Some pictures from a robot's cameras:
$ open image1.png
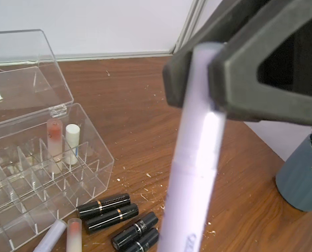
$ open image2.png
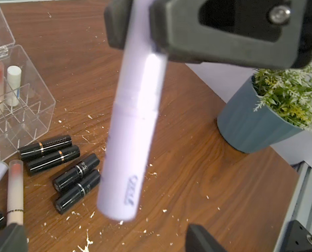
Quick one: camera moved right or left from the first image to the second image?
right

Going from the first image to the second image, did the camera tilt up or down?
down

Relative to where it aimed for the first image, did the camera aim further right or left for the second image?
right

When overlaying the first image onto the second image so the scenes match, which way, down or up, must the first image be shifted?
up

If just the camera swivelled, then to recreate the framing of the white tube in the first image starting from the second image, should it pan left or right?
left

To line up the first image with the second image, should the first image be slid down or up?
up

